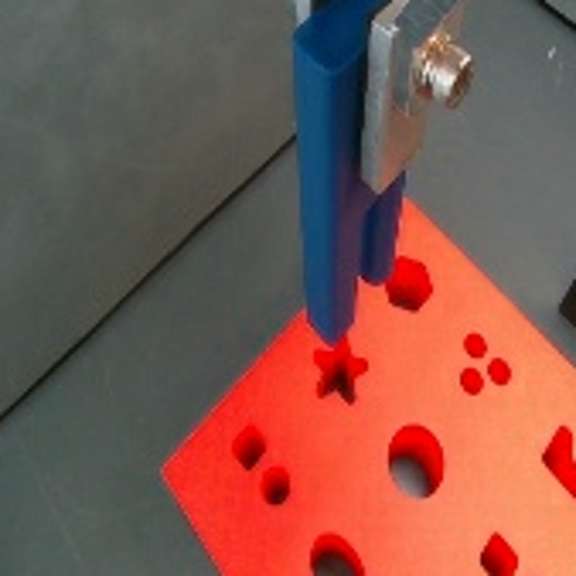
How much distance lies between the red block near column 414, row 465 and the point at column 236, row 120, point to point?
25.8 cm.

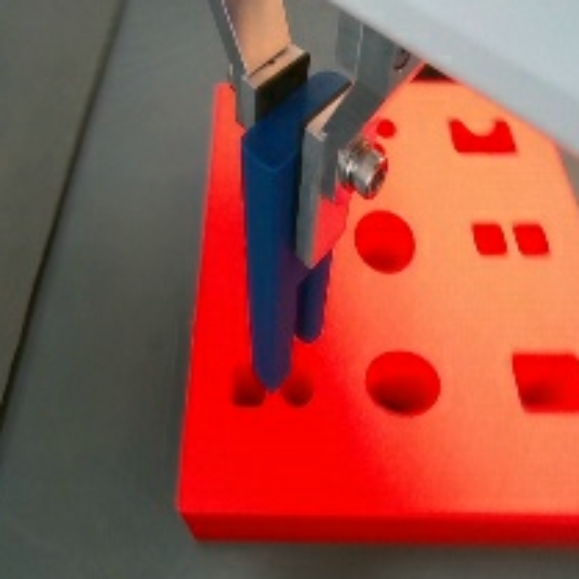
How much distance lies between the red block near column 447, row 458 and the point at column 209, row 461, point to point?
11.2 cm.

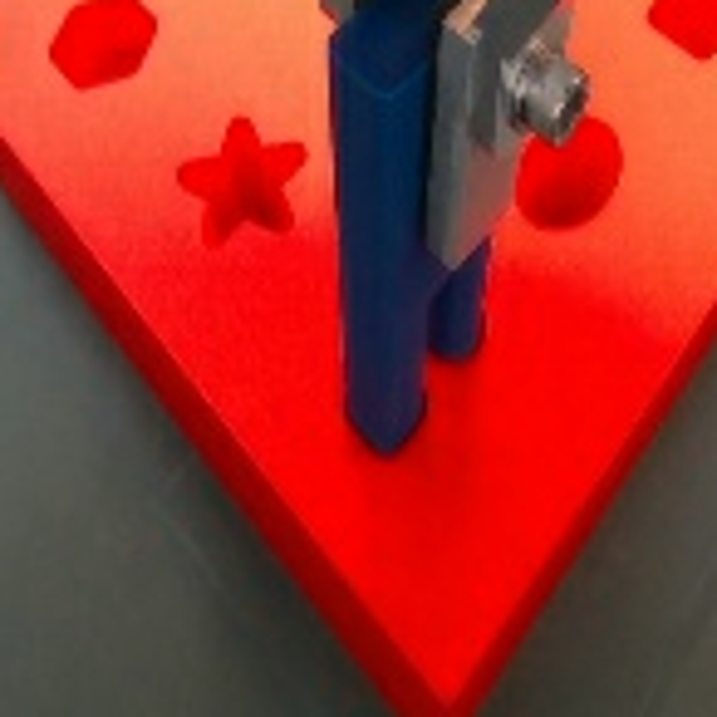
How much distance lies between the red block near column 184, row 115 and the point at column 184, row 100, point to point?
0.5 cm.

